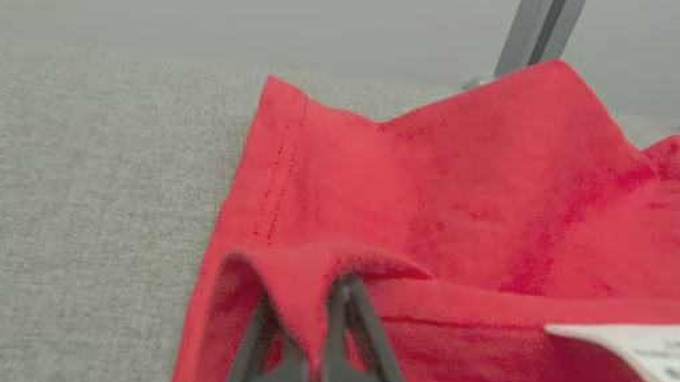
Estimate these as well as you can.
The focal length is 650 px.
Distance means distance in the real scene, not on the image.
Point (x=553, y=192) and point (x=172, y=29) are 0.461 m apart.
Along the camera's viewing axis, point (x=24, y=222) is 0.189 m out.
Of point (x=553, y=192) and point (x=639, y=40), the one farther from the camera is point (x=639, y=40).
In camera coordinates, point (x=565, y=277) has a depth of 0.203 m.
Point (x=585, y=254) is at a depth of 0.213 m.
